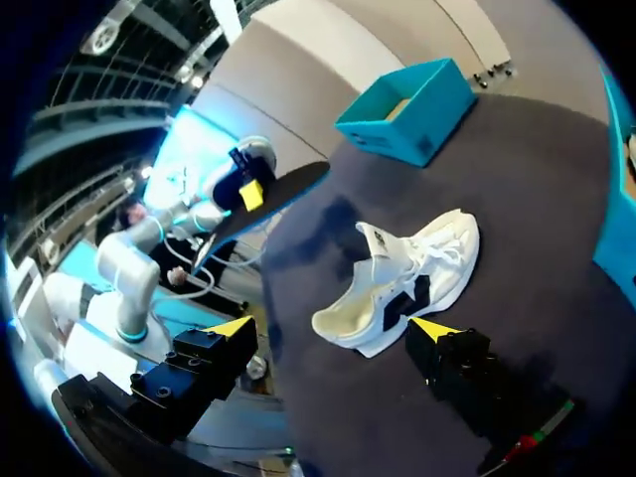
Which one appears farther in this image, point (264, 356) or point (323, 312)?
point (264, 356)

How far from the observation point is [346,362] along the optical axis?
1.156 feet

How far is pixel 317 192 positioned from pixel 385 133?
0.442 metres

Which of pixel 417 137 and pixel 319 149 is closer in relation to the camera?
pixel 417 137

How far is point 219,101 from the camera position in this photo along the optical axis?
1350 mm

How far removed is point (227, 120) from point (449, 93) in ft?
6.059

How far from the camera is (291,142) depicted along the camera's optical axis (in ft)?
5.769

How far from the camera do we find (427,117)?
0.365m

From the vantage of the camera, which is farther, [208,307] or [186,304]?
[208,307]

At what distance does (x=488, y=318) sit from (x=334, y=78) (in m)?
1.781

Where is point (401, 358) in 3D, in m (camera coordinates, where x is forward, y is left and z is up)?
(0.281, -0.110, -0.178)

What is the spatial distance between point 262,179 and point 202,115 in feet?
4.961

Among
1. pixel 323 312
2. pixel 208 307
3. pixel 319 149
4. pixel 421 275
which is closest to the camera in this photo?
pixel 421 275

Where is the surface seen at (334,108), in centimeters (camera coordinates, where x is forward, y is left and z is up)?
(151.6, -2.3, 115.8)

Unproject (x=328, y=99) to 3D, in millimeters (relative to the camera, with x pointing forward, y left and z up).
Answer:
(1445, 27, 1207)

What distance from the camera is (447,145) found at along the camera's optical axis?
400 mm

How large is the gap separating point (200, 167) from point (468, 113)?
5.891 ft

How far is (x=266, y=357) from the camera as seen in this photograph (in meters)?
1.906

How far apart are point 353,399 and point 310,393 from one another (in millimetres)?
119

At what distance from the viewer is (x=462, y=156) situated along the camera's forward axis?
1.168ft

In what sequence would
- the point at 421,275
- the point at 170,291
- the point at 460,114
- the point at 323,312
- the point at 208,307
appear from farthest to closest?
the point at 208,307, the point at 170,291, the point at 460,114, the point at 323,312, the point at 421,275

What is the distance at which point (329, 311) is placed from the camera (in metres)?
0.308

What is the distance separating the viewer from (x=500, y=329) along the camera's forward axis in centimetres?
19.2
